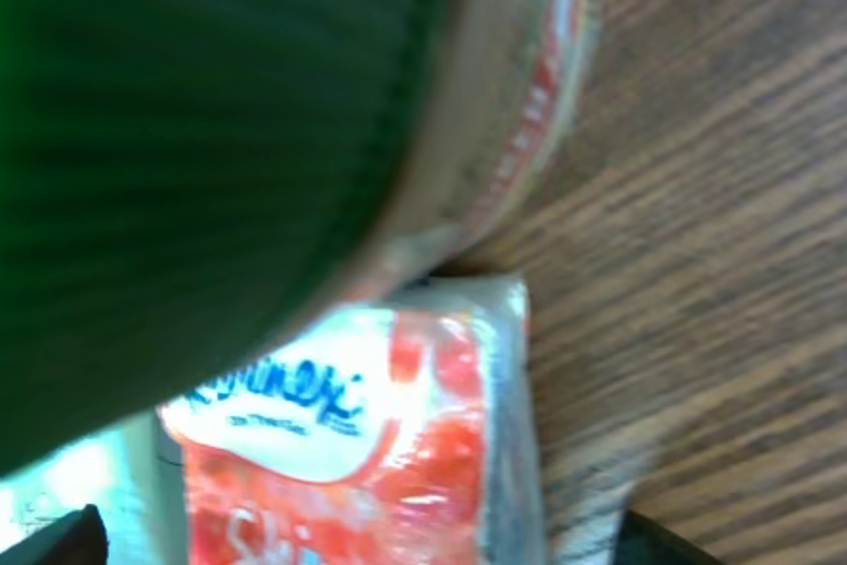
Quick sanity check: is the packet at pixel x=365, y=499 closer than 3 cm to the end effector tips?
yes
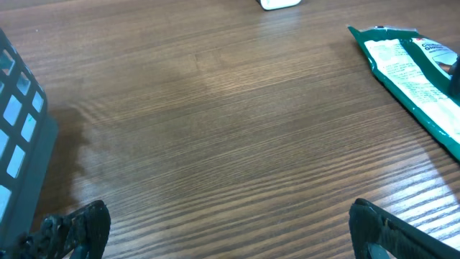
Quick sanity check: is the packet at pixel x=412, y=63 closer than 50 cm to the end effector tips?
yes
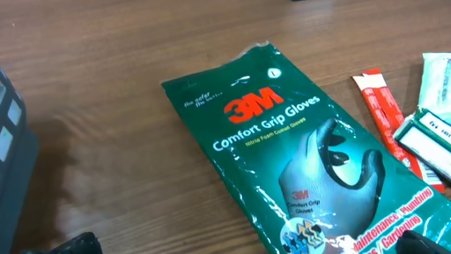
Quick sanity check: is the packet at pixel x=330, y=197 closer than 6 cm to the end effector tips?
no
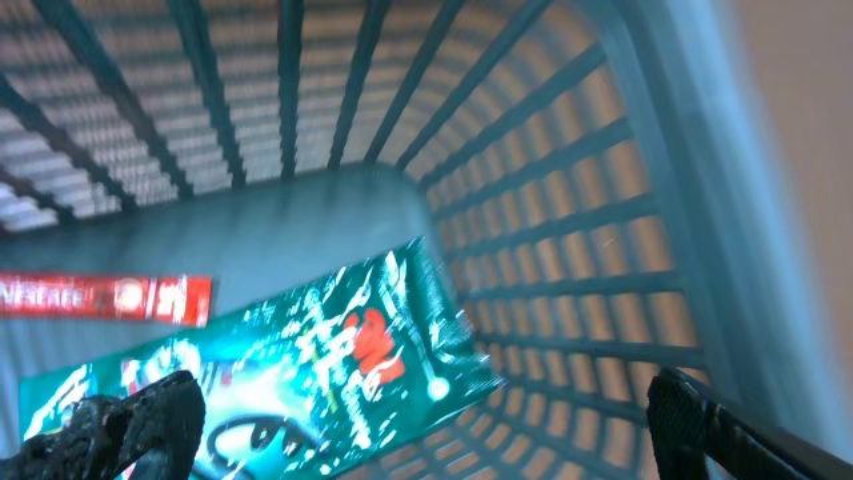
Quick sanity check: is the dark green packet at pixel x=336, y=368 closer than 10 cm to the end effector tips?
no
